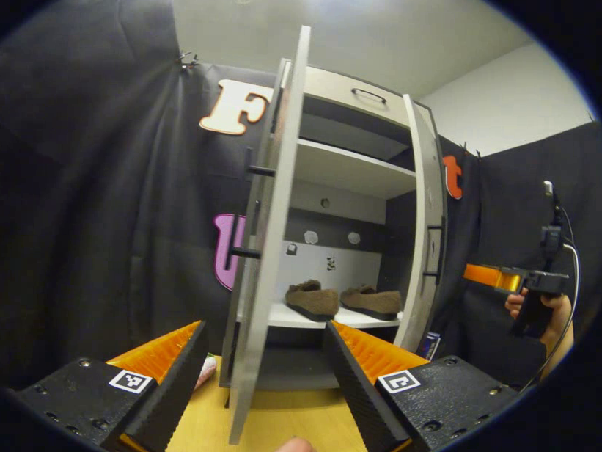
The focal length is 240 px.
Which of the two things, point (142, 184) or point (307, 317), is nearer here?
point (307, 317)

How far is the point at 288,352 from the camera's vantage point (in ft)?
2.012

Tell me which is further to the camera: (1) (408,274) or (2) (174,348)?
(1) (408,274)

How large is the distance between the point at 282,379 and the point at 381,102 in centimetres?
89.5

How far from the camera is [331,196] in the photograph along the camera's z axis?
787 mm

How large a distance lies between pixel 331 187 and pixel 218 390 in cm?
80.4

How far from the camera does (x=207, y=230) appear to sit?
731 mm

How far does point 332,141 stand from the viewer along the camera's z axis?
30.46 inches

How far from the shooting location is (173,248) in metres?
0.681

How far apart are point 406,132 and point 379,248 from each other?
0.460m

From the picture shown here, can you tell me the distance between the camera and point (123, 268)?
1.753 ft

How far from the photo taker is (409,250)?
67.1 cm

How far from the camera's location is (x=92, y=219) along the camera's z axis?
40.8cm

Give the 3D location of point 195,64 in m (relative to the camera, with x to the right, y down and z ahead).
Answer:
(-0.447, -0.843, 0.748)

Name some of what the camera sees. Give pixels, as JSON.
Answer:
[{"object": "pink cushion", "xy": [204, 373]}]

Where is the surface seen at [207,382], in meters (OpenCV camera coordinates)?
(-0.244, 0.514, 0.487)

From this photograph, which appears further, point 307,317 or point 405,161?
point 405,161

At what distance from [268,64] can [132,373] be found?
7.383 ft
